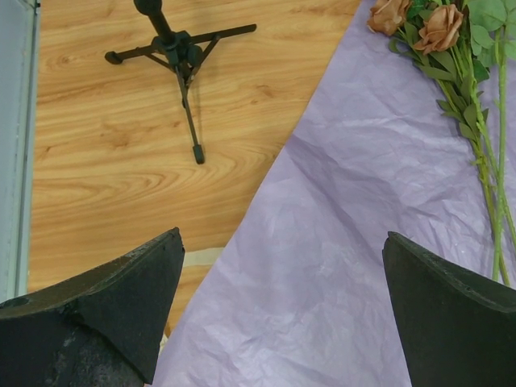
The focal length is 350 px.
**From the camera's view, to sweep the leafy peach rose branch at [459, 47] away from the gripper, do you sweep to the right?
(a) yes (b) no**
a

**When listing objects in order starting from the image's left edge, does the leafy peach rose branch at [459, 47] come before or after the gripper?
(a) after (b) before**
a

